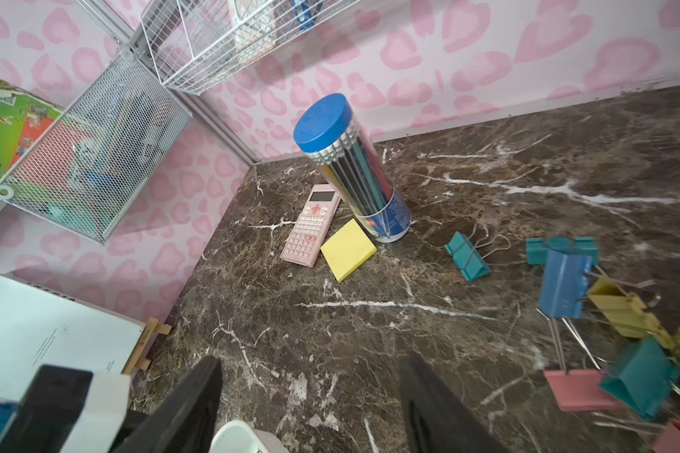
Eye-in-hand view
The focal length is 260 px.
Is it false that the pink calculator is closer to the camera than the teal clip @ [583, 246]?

Yes.

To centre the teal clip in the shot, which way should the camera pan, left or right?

Right.

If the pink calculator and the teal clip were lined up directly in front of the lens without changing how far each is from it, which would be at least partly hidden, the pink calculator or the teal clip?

The pink calculator.

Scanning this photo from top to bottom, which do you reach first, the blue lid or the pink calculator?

The blue lid.

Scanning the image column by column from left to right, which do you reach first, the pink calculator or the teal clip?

The pink calculator.

